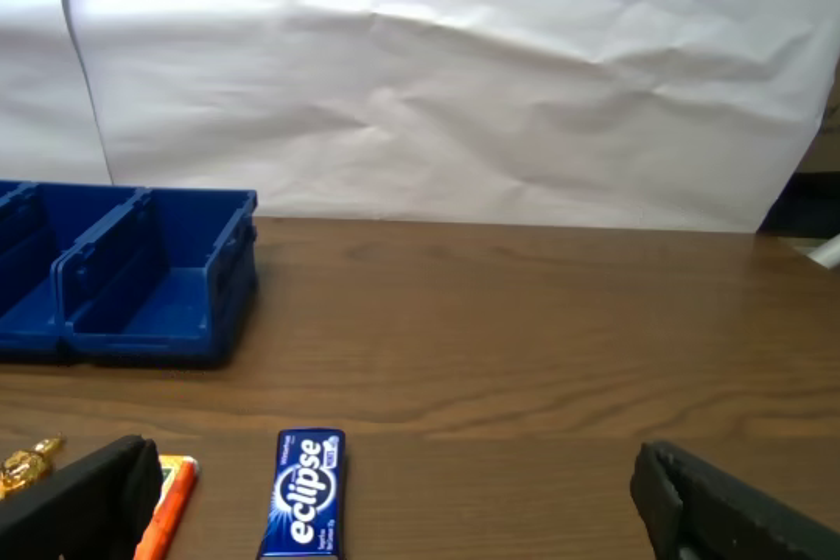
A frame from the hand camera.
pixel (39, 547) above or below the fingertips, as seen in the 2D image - Below
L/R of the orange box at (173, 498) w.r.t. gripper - Left
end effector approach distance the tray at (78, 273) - 0.230 m
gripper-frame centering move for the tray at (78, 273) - Left by 0.224 m, down by 0.082 m
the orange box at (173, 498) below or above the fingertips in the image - Below
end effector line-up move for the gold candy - Left by 0.211 m, down by 0.143 m
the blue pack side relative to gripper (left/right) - Left
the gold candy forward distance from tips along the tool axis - 0.115 m
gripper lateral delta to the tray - Left by 0.224 m
